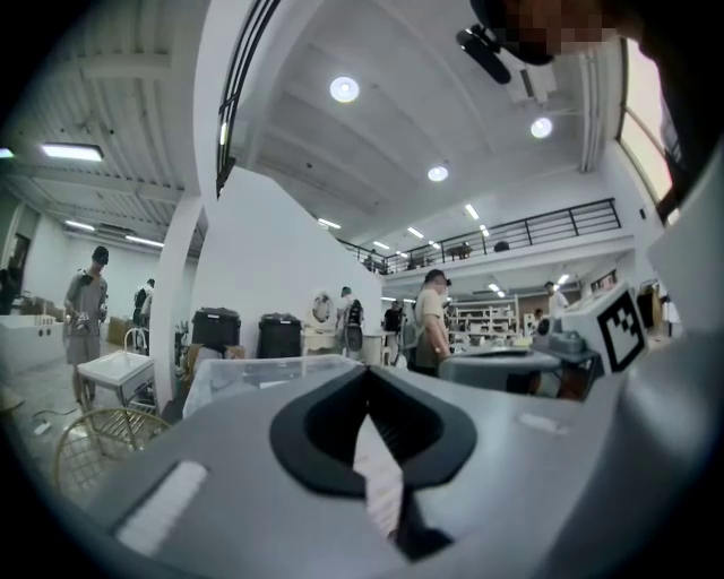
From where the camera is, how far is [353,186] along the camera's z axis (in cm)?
610.4

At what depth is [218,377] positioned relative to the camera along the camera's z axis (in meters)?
0.474

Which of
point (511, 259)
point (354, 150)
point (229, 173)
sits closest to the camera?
point (229, 173)

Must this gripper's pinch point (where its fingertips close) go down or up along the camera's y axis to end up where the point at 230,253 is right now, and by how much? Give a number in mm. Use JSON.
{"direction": "up", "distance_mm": 525}

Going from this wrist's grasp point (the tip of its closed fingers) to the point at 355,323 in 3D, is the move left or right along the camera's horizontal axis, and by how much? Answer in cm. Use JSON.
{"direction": "left", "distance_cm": 13.2}

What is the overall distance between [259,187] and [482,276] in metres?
6.363

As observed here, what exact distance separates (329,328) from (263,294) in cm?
144.8

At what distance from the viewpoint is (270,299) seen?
2.690m

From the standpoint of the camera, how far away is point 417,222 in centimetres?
750.4

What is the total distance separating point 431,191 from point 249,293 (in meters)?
6.745

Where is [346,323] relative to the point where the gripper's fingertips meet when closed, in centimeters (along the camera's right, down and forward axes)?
(-27.7, 60.5, 257.7)

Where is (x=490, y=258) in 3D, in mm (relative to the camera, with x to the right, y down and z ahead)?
(3510, -685, 4064)

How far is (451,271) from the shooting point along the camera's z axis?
507.7cm

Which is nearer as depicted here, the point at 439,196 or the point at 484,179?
the point at 484,179

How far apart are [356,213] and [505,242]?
6.142 m

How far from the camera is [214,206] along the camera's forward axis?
6.778 feet

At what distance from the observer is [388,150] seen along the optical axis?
454.9 cm

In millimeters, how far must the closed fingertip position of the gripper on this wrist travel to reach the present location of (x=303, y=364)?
745

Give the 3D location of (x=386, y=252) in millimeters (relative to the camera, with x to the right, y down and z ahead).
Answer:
(1413, -1885, 10382)

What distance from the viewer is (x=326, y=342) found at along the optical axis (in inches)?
112.89

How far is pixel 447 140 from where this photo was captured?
3.837m

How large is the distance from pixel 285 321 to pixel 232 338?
704mm

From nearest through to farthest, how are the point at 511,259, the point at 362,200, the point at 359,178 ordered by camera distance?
the point at 511,259 < the point at 359,178 < the point at 362,200

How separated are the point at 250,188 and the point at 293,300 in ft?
7.501

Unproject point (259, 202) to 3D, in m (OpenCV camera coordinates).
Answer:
(-1.935, -1.498, 2.726)

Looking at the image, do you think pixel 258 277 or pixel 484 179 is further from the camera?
pixel 484 179

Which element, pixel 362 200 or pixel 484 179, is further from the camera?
pixel 362 200
